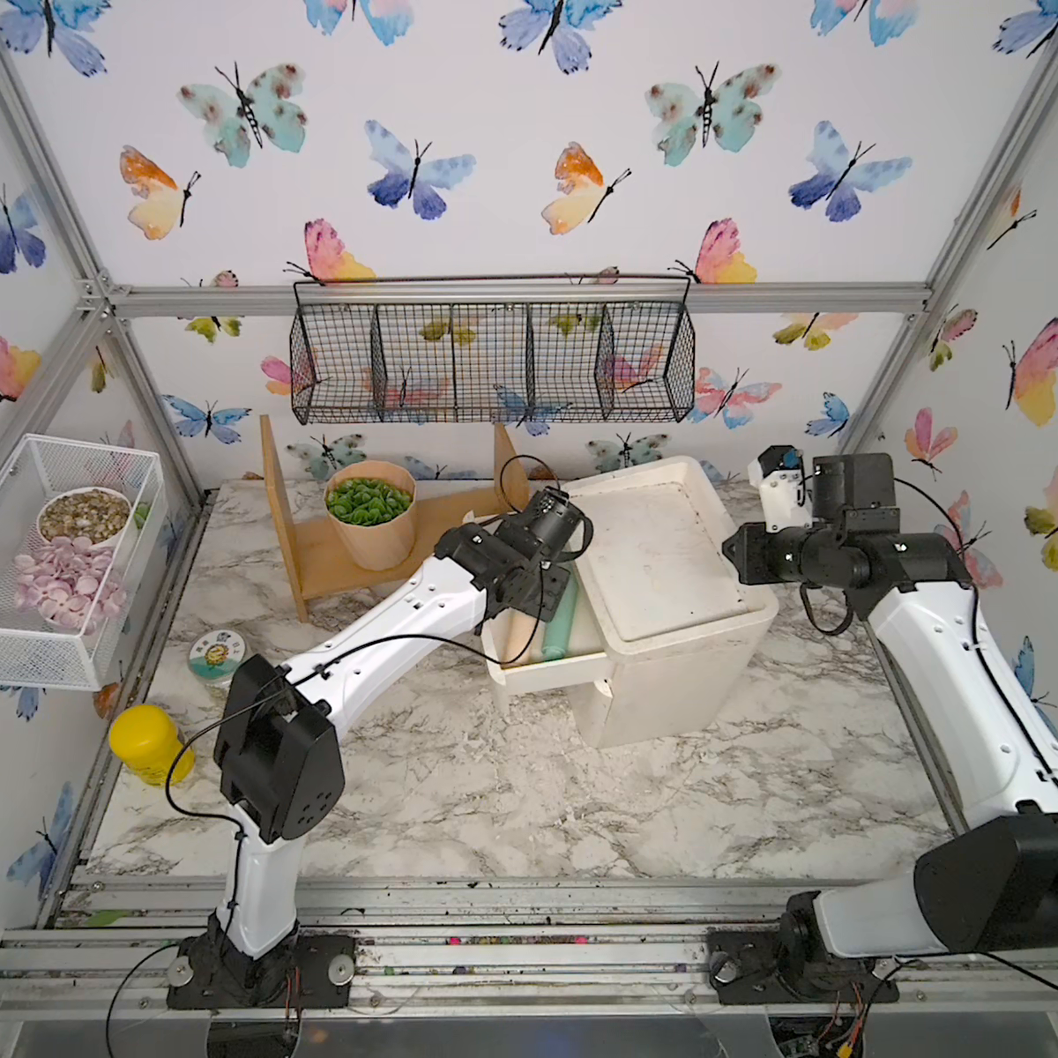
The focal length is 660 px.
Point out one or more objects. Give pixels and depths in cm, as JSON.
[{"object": "round green tin", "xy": [216, 655], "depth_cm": 92.1}]
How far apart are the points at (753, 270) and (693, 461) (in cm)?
31.4
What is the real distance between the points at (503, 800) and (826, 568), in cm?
50.6
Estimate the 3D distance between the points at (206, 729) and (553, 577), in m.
0.42
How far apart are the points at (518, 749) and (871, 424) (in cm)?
79.9
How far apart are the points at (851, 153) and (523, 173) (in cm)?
41.1
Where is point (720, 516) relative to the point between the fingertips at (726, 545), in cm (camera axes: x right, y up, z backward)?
-0.2, 3.6, -1.6
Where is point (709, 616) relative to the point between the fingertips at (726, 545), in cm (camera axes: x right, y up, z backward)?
-3.9, -8.3, 5.0
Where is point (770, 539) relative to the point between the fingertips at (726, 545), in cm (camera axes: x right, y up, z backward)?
0.5, 0.4, 10.9
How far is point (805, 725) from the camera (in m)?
0.94
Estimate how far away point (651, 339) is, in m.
0.98
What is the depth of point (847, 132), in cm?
81.6
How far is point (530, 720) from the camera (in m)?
0.95
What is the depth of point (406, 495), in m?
0.98
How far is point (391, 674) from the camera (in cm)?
54.0
